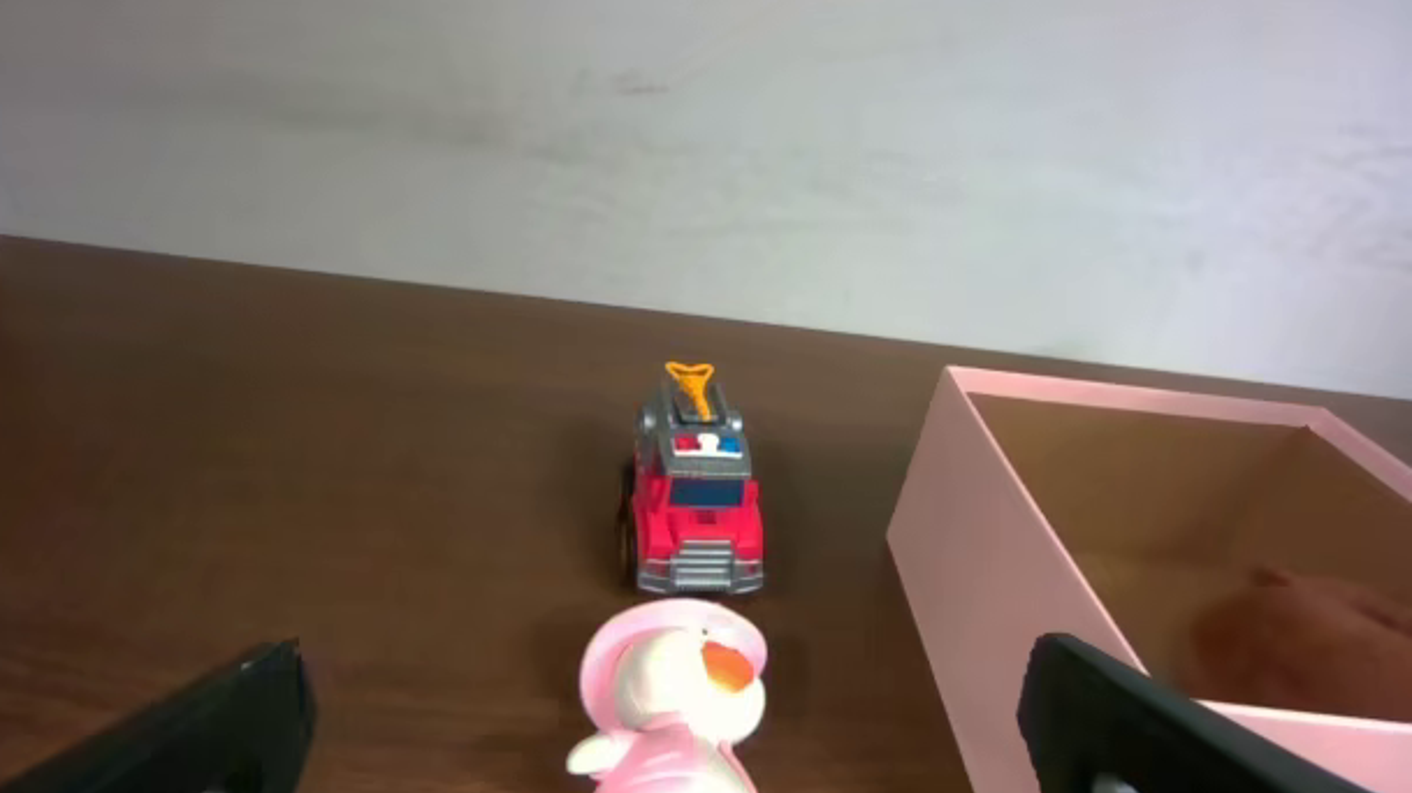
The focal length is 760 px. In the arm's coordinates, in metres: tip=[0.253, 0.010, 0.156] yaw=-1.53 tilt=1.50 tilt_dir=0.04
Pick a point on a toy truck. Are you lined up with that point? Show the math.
Toy truck: pixel (687, 506)
Spot straight below the gripper: below the image
Offset right in the image ≈ 0.020 m
Offset up in the image ≈ 0.190 m
Image right, in the arm's axes = (cos(yaw), sin(yaw)) = (cos(-1.53), sin(-1.53)) = (0.041, -0.999)
Image up, in the arm's axes = (-sin(yaw), cos(yaw)) = (0.999, 0.041)
Move = offset right * image right + offset up * image up = 0.020 * (0.041, -0.999) + 0.190 * (0.999, 0.041) = (0.191, -0.012) m
Goal = tip + move = (0.253, 0.010) + (0.191, -0.012) = (0.444, -0.002) m
Length of the move = sqrt(0.191^2 + (-0.012)^2) = 0.191 m
Lined up (within 0.02 m)? 0.191 >= 0.02, so no
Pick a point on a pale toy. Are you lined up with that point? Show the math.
Pale toy: pixel (678, 652)
Spot straight below the gripper: below the image
Offset right in the image ≈ 0.017 m
Offset up in the image ≈ 0.112 m
Image right, in the arm's axes = (cos(yaw), sin(yaw)) = (cos(-1.53), sin(-1.53)) = (0.041, -0.999)
Image up, in the arm's axes = (-sin(yaw), cos(yaw)) = (0.999, 0.041)
Move = offset right * image right + offset up * image up = 0.017 * (0.041, -0.999) + 0.112 * (0.999, 0.041) = (0.113, -0.012) m
Goal = tip + move = (0.253, 0.010) + (0.113, -0.012) = (0.366, -0.002) m
Length of the move = sqrt(0.113^2 + (-0.012)^2) = 0.114 m
Lined up (within 0.02 m)? 0.114 >= 0.02, so no
